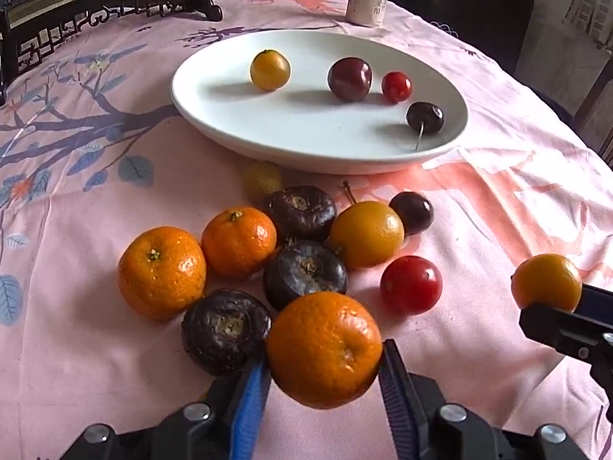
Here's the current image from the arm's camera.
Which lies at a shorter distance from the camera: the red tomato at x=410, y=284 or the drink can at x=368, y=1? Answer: the red tomato
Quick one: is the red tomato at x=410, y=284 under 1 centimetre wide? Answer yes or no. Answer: no
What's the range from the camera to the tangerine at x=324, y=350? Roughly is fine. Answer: 10 centimetres
